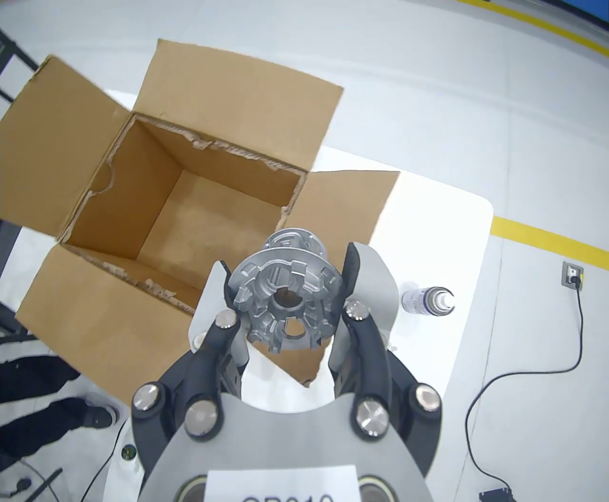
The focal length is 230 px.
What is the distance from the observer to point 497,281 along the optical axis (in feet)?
3.13

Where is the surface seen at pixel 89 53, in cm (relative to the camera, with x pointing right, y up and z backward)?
(-146.9, 138.3, -144.0)

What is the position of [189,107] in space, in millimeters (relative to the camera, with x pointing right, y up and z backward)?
(-161, 210, -332)

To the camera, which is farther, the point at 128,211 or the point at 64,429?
the point at 64,429

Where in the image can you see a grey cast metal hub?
(284, 297)

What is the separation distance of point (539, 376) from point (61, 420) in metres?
1.86

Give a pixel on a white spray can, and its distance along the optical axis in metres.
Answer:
[426, 301], 0.339 metres

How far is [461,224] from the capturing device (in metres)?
0.44

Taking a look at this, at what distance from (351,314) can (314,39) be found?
1722 millimetres

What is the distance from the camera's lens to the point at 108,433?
89.7cm

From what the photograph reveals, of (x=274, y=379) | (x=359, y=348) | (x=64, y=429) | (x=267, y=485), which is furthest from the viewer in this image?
(x=64, y=429)

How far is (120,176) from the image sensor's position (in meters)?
0.38

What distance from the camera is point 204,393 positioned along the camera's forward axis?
0.06 meters

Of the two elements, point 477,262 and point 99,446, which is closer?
point 477,262

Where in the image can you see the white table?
(457, 228)

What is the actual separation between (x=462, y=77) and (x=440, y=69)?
0.13m

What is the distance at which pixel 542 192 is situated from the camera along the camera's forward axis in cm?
100.9

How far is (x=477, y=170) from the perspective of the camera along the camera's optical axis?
1049 millimetres

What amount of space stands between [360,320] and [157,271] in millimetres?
454

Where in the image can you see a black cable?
(523, 372)

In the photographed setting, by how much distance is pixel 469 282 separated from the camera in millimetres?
418
